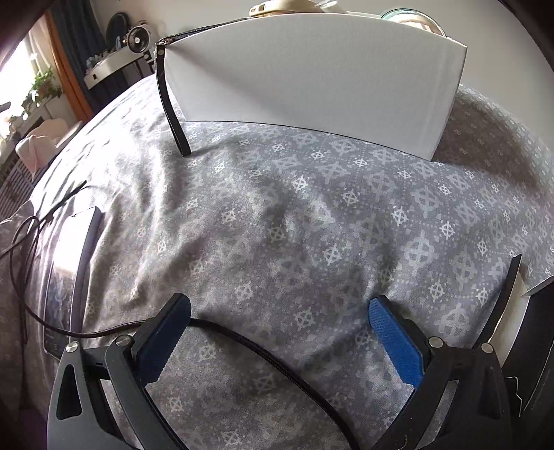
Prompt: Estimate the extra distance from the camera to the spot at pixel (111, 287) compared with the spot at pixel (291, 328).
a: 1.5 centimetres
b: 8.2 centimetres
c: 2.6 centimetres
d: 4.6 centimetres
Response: c

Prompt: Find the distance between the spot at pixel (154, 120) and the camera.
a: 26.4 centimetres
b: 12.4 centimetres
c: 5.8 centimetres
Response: a

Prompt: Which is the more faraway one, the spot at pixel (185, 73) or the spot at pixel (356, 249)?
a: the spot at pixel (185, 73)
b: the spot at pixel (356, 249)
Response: a

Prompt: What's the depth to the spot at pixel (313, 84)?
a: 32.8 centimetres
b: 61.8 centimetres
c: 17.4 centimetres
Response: c

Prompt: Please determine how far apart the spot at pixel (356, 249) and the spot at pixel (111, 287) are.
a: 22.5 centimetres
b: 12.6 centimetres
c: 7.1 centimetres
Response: a

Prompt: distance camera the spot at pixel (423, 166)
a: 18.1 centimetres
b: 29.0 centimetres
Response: a

